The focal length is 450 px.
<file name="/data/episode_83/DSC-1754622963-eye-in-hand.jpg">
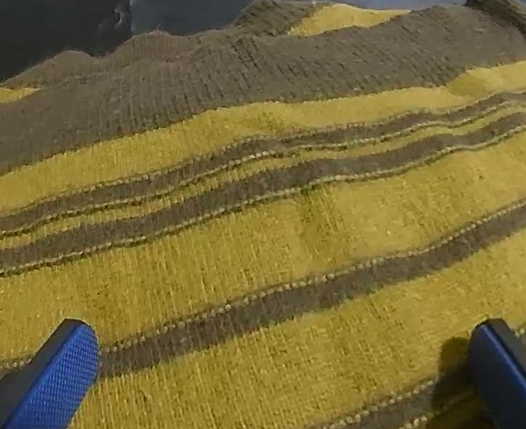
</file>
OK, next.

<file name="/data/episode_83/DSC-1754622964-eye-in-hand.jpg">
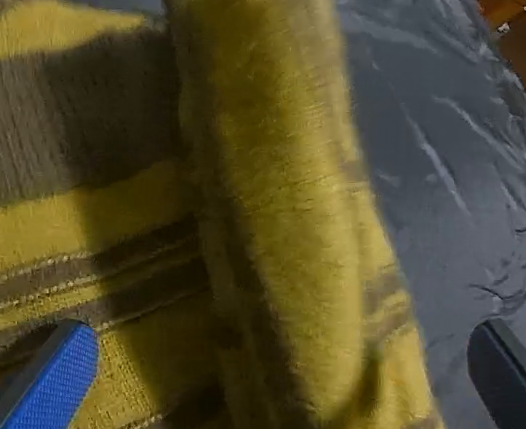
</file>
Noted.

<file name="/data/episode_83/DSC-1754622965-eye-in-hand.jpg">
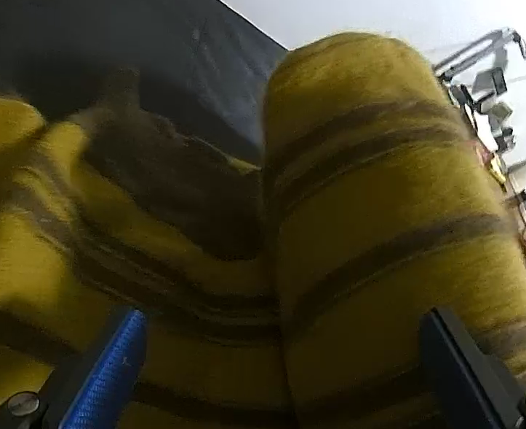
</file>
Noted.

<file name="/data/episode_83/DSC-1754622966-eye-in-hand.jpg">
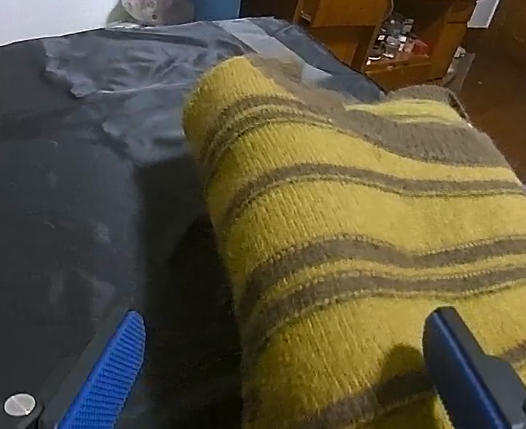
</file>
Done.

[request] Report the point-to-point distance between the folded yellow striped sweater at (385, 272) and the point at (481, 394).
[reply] 2.7 inches
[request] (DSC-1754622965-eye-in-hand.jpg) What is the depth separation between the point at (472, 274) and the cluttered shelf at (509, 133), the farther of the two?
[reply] 76.2 inches
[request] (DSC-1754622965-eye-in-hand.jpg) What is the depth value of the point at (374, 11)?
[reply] 60.9 inches
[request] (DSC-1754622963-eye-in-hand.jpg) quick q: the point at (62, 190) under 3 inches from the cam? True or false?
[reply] False
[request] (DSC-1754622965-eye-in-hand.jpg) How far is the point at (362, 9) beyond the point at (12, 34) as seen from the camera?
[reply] 52.4 inches
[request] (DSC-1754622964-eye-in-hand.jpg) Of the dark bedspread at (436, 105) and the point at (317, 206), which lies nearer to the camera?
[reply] The point at (317, 206)
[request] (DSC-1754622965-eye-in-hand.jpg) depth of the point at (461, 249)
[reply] 4.7 inches
